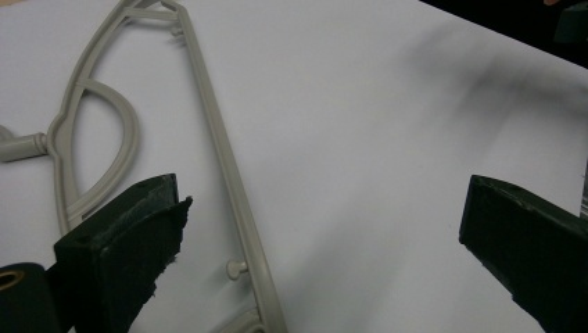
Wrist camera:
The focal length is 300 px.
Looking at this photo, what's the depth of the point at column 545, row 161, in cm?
26.1 cm
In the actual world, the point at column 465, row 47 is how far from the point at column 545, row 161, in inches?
6.9 in
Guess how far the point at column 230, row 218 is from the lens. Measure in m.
0.192 m
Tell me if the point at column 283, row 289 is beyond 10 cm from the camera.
yes
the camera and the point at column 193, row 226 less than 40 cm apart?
yes
